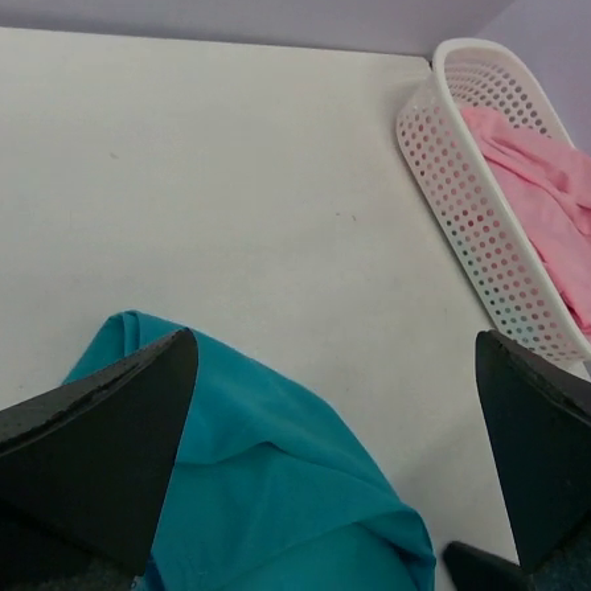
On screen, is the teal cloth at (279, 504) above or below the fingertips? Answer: In the frame, the teal cloth at (279, 504) is below the fingertips.
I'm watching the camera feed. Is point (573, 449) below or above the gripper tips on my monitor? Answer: Point (573, 449) appears below the gripper tips in the camera image.
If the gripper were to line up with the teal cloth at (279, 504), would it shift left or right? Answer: I'd say left.
